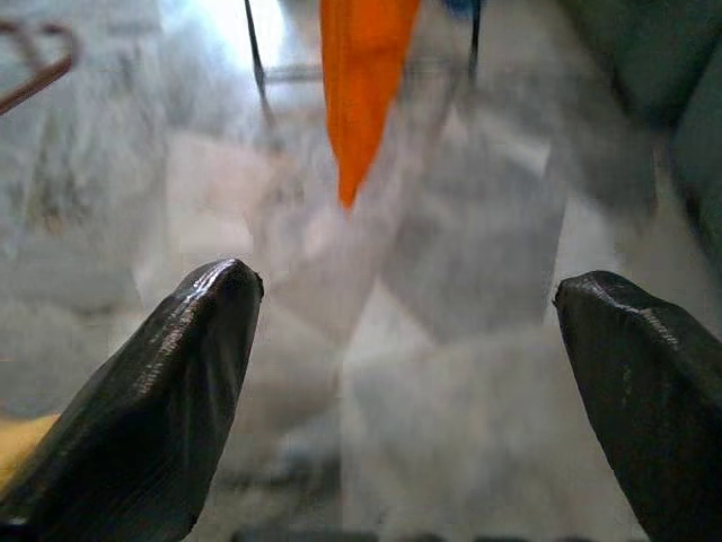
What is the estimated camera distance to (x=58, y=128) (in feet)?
3.766

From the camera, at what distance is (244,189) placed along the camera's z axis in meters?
1.014

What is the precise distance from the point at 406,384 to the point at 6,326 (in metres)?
0.754

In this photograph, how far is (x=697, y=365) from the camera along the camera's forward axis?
63 millimetres

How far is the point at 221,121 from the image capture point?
1.146 meters

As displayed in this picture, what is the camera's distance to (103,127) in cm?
114.6

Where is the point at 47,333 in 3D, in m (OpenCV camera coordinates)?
(-0.582, 0.120, 0.845)

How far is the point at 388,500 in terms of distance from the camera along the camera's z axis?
2.220ft

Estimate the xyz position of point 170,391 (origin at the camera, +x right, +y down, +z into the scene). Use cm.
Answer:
(-2.6, 1.7, 6.2)

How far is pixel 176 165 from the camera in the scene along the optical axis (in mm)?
1061

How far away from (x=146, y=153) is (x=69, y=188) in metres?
0.183

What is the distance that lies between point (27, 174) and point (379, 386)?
0.952 meters

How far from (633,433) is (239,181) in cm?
102.9

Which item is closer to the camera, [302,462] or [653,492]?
[653,492]

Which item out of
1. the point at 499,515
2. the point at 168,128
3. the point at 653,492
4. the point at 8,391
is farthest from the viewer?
the point at 168,128

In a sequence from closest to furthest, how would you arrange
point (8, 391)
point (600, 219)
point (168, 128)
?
point (8, 391), point (600, 219), point (168, 128)

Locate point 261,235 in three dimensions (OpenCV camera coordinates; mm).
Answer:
(-206, -68, 942)

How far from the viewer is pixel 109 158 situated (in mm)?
1078

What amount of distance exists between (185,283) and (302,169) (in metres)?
0.994

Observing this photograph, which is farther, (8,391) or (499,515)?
(8,391)

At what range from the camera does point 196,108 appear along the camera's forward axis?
3.863ft

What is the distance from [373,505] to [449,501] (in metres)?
0.112
